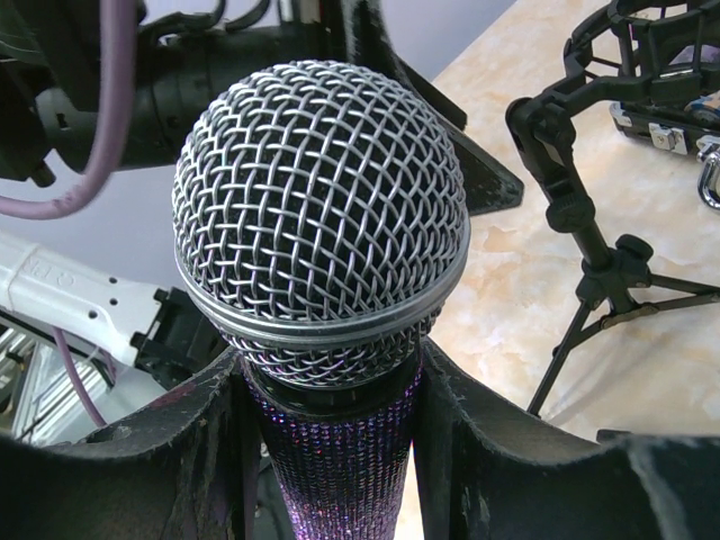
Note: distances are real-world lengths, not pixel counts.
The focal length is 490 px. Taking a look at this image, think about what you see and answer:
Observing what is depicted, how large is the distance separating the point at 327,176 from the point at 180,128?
16.0 cm

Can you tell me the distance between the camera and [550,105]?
0.206 meters

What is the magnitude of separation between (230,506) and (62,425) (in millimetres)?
862

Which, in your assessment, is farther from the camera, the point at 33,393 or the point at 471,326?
the point at 33,393

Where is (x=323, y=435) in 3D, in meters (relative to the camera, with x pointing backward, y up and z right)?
(-0.100, -0.034, -0.008)

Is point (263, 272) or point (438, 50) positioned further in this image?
point (438, 50)

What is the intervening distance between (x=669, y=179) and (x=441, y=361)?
0.360 metres

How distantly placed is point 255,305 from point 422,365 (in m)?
0.053

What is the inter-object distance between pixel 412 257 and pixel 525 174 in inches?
17.30

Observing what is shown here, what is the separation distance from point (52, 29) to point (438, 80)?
60.0 centimetres

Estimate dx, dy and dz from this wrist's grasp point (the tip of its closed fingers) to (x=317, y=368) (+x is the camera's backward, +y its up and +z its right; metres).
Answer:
(0.065, 0.005, -0.001)

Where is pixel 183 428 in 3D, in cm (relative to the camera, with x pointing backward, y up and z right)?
(-7.4, -2.4, -2.7)

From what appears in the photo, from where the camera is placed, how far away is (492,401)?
92 millimetres

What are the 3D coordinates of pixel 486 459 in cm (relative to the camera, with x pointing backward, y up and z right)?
(-6.6, -2.6, 1.7)

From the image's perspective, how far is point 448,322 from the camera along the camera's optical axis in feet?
1.423

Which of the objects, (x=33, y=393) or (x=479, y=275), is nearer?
(x=479, y=275)

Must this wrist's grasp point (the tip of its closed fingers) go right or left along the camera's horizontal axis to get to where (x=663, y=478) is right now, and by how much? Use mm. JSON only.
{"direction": "right", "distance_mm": 28}

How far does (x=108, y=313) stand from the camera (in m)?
0.412

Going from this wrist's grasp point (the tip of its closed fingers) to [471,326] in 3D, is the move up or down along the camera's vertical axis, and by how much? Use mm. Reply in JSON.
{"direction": "down", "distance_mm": 27}

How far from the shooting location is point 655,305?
32.6 cm

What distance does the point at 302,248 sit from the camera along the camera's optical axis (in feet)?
0.233

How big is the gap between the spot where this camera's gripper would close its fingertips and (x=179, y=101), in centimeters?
12.4

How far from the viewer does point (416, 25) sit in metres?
0.709

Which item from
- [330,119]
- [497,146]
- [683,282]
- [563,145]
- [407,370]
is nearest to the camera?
[330,119]

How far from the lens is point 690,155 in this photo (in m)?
0.369

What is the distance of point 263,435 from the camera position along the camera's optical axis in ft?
0.379

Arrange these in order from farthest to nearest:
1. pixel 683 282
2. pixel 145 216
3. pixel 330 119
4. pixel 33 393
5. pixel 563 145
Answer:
pixel 33 393
pixel 145 216
pixel 683 282
pixel 563 145
pixel 330 119
